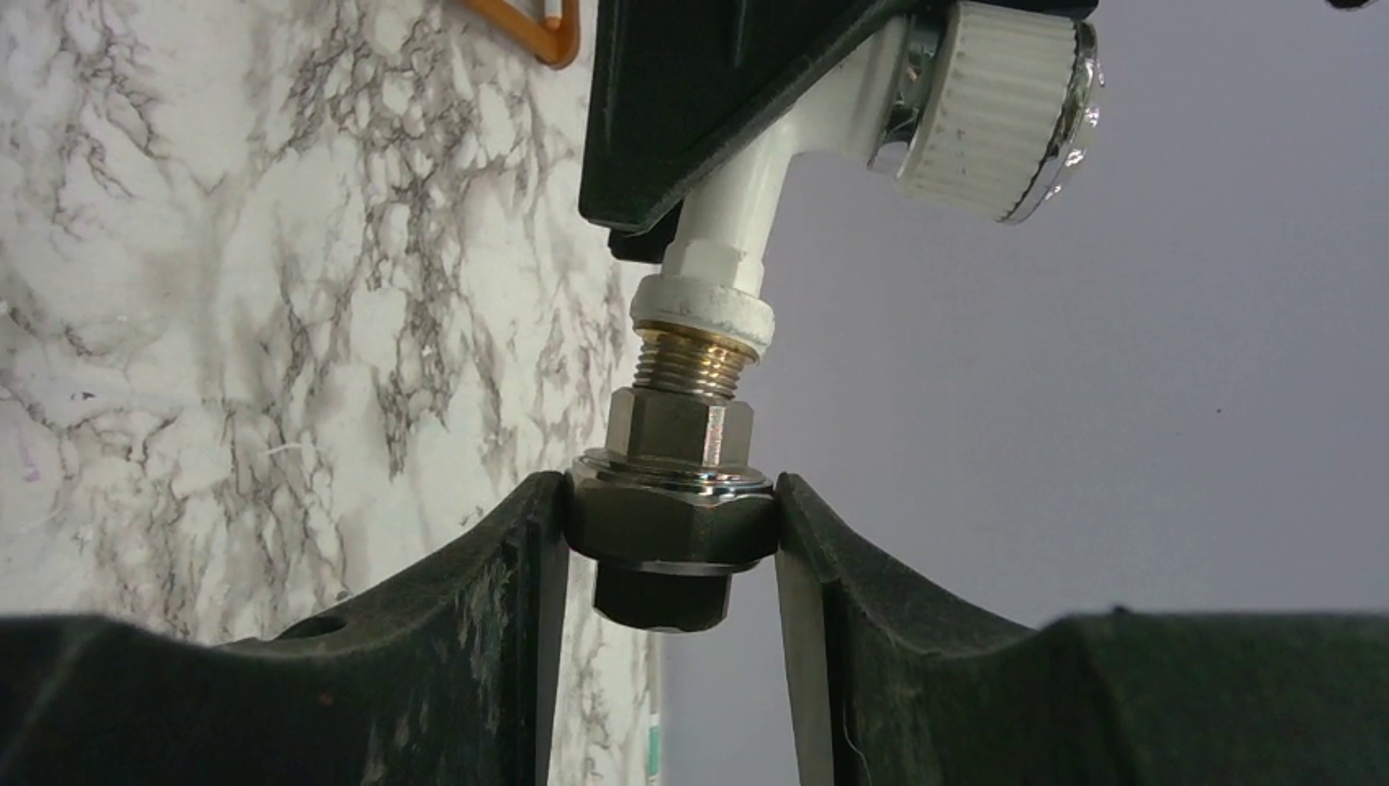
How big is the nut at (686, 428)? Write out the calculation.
True span: about 2.7 cm
Endpoints: (610, 419), (751, 437)
Apparent span = sqrt((751 - 610)^2 + (437 - 419)^2) = 142 px
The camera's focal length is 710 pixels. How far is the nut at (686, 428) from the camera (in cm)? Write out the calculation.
Depth = focal length * true span / apparent span = 710 * 2.7 / 142 = 13.5 cm
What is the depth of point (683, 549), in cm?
12.0
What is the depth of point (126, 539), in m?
0.33
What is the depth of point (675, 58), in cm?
12.3
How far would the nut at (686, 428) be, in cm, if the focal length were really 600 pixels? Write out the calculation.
Depth = focal length * true span / apparent span = 600 * 2.7 / 142 = 11.4 cm
